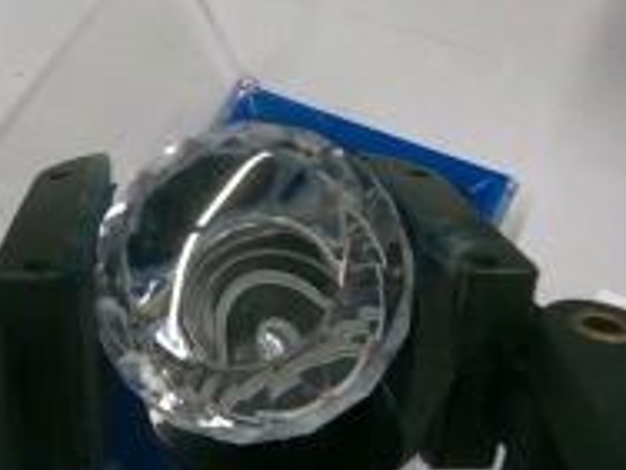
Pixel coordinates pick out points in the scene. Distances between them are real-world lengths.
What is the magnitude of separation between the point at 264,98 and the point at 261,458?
0.14 meters

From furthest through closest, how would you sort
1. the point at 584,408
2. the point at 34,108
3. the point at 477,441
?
the point at 34,108 > the point at 477,441 > the point at 584,408

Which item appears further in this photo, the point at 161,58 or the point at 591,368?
the point at 161,58

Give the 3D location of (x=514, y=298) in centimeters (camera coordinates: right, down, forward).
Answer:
(2.2, 0.7, 8.5)

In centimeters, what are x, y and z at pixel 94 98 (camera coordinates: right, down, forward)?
(-7.5, -4.7, 24.1)

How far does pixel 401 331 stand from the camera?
92 mm

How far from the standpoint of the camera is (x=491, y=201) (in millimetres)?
206

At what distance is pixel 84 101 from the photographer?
0.788ft

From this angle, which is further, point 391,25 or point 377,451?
point 391,25

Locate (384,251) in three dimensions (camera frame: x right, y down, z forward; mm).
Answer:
(9, 2, 98)

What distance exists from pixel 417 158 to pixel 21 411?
0.506 feet

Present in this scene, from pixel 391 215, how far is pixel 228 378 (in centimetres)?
3.1

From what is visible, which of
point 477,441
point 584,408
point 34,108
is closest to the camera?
point 584,408

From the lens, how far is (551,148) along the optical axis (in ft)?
0.77

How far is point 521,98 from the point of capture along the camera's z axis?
0.24 m

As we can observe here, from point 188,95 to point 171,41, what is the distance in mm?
25

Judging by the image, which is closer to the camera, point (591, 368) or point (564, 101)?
point (591, 368)

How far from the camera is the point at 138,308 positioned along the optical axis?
0.09m

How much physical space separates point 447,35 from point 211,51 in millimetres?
80

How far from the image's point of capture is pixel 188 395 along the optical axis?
3.50 inches

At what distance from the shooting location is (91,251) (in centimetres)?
8.9

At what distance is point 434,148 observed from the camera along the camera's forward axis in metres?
0.22

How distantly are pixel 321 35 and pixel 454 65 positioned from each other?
4.5 cm
